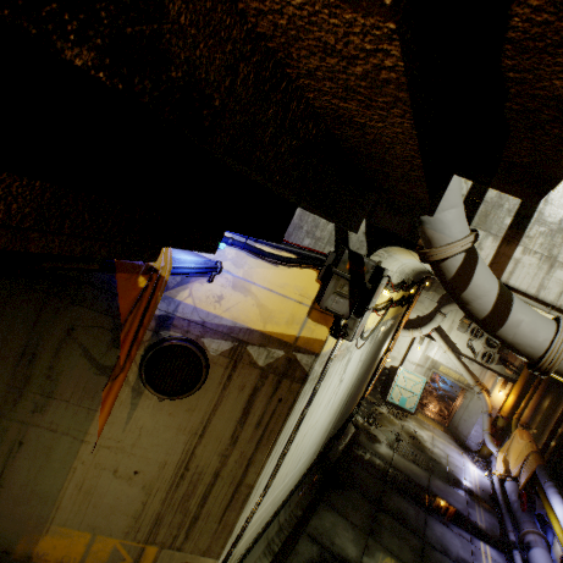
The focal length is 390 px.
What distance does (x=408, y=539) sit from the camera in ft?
37.9

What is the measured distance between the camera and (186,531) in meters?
5.74

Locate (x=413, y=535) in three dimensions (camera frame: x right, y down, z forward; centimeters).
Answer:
(390, 739, 1181)

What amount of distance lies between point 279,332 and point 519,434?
59.7 ft

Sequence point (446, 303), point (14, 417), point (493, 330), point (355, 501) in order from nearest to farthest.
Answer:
point (493, 330)
point (14, 417)
point (355, 501)
point (446, 303)

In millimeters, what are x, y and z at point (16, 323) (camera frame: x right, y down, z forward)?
(-3007, 454, 4714)

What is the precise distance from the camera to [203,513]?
18.7ft

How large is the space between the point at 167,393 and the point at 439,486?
14067 millimetres

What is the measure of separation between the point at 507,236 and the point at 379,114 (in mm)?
4268

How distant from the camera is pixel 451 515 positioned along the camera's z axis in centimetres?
1365

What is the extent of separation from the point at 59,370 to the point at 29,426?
2.58ft

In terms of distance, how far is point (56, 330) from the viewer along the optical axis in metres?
4.80

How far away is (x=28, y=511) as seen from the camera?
5.31 m

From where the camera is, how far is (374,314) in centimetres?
834

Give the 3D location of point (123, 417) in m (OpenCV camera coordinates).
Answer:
(-1.96, 1.68, 5.19)

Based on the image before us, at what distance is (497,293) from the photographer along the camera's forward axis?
12.7 feet

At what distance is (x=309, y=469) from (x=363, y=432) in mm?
6276

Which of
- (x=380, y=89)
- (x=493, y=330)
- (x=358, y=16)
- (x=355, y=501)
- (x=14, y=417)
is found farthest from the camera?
(x=355, y=501)

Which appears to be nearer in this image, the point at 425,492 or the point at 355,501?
the point at 355,501

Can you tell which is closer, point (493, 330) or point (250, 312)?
point (493, 330)

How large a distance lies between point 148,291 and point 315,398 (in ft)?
12.9

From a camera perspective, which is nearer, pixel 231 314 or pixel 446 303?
pixel 231 314

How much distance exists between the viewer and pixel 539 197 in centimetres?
162
